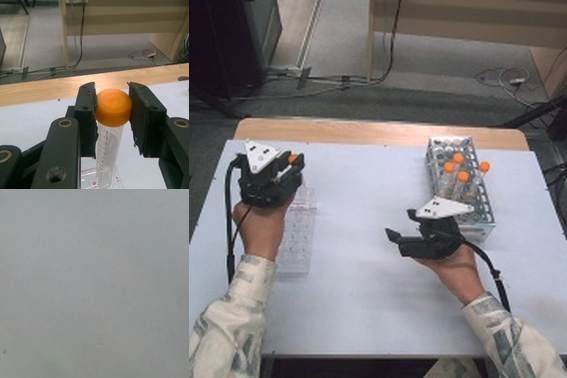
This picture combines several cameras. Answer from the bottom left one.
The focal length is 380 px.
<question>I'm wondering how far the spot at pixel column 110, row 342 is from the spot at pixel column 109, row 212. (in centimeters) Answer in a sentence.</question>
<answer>The spot at pixel column 109, row 212 and the spot at pixel column 110, row 342 sit about 9.1 centimeters from each other.</answer>
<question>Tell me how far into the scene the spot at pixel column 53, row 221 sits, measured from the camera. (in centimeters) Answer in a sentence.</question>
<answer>The spot at pixel column 53, row 221 is at a depth of 23.5 centimeters.</answer>
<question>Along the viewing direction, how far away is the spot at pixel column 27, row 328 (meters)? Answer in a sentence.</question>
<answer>The depth of the spot at pixel column 27, row 328 is 0.189 meters.</answer>
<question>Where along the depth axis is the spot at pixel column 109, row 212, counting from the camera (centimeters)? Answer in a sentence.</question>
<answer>From where the picture was taken, the spot at pixel column 109, row 212 is about 24.1 centimeters away.</answer>
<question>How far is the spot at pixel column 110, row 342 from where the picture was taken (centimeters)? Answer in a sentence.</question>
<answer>Relative to the camera, the spot at pixel column 110, row 342 sits at a depth of 18.6 centimeters.</answer>
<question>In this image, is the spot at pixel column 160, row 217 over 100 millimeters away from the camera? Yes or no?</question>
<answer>Yes</answer>
